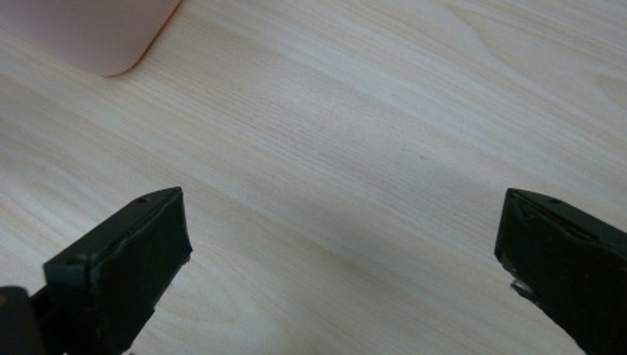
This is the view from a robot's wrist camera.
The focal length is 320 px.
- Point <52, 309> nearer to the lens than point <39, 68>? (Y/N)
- Y
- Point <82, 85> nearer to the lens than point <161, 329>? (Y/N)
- N
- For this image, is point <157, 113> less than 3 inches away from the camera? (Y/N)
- N
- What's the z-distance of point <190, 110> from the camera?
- 6.7 inches
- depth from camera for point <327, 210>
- 6.2 inches
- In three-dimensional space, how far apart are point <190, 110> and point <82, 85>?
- 2.5 inches
